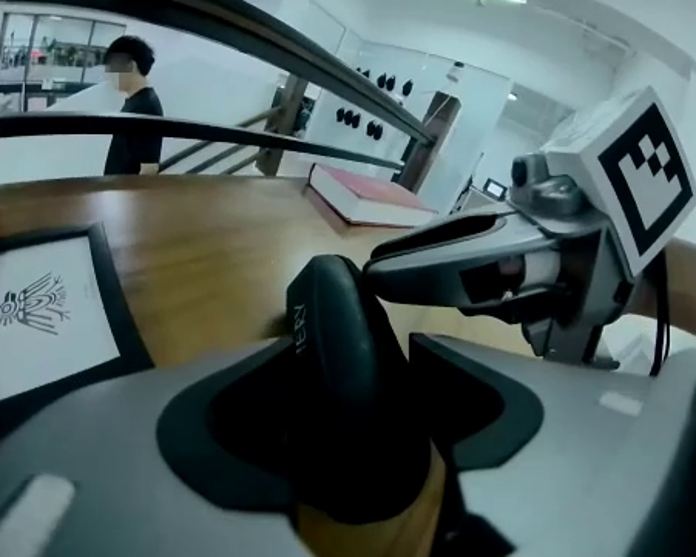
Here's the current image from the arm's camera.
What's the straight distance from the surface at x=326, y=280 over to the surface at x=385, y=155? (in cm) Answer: approx 367.5 centimetres
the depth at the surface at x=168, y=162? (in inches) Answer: Roughly 51.8 inches.
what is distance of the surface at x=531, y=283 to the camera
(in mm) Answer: Approximately 101 millimetres.
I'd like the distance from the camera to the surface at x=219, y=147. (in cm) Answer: Depth: 154.9 centimetres.
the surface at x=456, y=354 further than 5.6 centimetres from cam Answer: Yep
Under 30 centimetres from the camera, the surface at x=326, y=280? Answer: Yep
